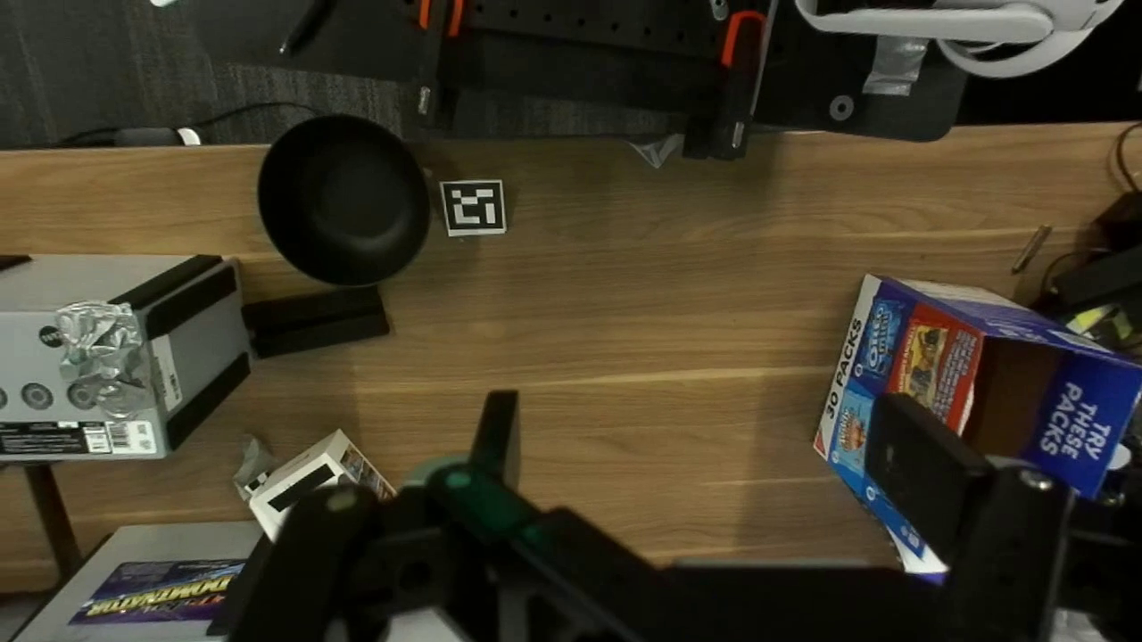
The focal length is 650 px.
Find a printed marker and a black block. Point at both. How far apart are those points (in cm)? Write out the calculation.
Printed marker: pixel (475, 209), depth: about 71.8 cm
Black block: pixel (317, 322), depth: about 76.5 cm
Offset across the image: about 22.9 cm
Depth offset = 76.5 - 71.8 = 4.7 cm
Total distance = sqrt(offset across the image^2 + depth offset^2) = sqrt(22.9^2 + 4.7^2) = 23.4 cm
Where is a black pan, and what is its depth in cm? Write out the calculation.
Position in the image: (343, 201)
Edges: (336, 114), (351, 286)
Size in the image = sqrt((351 - 336)^2 + (286 - 114)^2) = 173 px
Real size: about 17.6 cm
Distance from the camera = focal length * real size / size in the image = 650 * 17.6 / 173 = 66.1 cm
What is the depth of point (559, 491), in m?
0.869
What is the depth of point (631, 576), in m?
0.085
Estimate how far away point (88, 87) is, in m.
1.482
